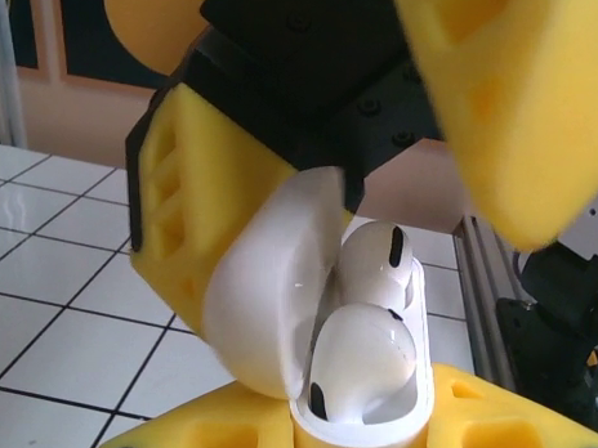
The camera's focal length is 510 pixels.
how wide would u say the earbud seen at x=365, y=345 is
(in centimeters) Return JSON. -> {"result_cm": 1.4}
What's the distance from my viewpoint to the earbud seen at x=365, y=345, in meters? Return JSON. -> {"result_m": 0.071}
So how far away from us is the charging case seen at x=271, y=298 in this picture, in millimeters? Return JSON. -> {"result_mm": 73}
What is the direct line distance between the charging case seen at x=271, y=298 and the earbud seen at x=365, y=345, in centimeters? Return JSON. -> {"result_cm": 1.5}
